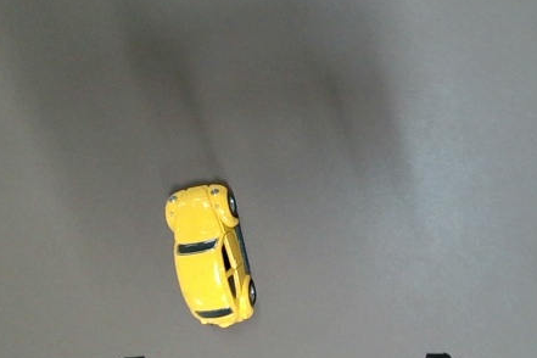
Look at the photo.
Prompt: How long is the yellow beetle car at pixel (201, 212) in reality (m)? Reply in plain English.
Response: around 0.101 meters

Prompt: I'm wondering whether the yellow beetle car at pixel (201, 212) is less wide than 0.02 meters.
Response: no

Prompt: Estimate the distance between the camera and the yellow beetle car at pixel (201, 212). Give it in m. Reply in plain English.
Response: 0.316 meters or so.

